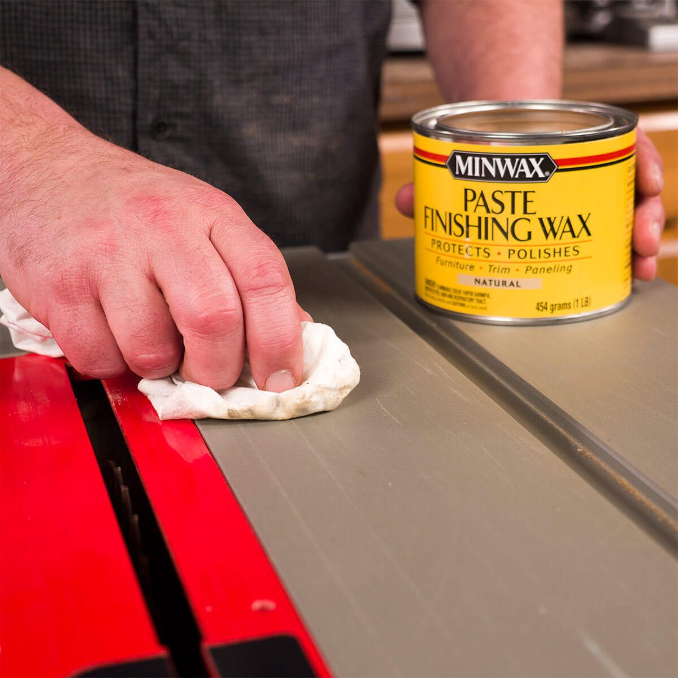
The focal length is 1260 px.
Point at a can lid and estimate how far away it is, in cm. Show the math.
Position in the image: (524, 122)
Opposite edges: (412, 122), (636, 122)
Size in the image = 636 - 412 = 224 px
Actual size ≈ 11.4 cm
Depth = focal length * actual size / size in the image = 1260 * 11.4 / 224 = 64.1 cm
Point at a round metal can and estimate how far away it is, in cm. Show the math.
Position in the image: (523, 210)
Opposite edges: (460, 318), (589, 104)
Size in the image = sqrt((589 - 460)^2 + (318 - 104)^2) = 250 px
Actual size ≈ 11.6 cm
Depth = focal length * actual size / size in the image = 1260 * 11.6 / 250 = 58.5 cm
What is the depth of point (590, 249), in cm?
58.7
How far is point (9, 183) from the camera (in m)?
0.556
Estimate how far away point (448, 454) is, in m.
0.492
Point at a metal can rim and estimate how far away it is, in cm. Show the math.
Position in the image: (525, 138)
Opposite edges: (411, 123), (637, 121)
Size in the image = sqrt((637 - 411)^2 + (123 - 121)^2) = 226 px
Actual size ≈ 10.6 cm
Depth = focal length * actual size / size in the image = 1260 * 10.6 / 226 = 59.1 cm
